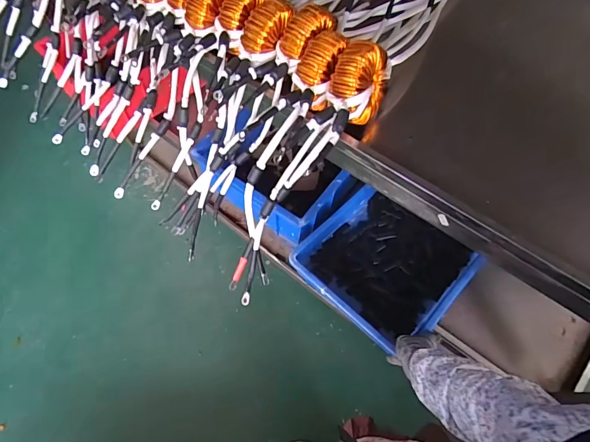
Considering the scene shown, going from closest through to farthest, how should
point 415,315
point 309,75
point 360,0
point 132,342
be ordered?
point 309,75, point 360,0, point 415,315, point 132,342

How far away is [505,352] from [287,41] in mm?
742

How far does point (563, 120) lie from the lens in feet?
1.634

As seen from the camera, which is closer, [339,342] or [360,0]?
[360,0]

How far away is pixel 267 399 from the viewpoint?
1210 mm

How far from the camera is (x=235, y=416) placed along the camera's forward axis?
1.202 metres

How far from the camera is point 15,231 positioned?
1505 millimetres

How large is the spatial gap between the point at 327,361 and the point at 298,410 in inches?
7.13

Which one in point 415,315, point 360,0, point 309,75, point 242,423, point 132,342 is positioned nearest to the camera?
point 309,75

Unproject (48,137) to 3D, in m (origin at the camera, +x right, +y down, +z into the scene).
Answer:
(-1.077, -0.364, 1.550)

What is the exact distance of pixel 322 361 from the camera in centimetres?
128.3

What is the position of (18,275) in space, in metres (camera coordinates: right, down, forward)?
(-1.138, 0.224, 1.455)

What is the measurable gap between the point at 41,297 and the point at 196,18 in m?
1.344

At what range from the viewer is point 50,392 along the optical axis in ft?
4.145

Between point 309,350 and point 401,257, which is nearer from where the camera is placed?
point 401,257

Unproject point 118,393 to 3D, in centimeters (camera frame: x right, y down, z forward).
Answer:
(-63.6, 62.2, 129.6)

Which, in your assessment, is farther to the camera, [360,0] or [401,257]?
[401,257]

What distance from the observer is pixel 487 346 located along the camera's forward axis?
2.657ft

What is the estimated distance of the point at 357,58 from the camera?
450mm

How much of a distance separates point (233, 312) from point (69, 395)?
25.74 inches

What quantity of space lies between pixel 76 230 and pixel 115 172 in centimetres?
30.3

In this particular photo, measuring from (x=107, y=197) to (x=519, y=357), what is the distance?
4.871 ft

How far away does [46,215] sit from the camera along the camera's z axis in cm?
151.7
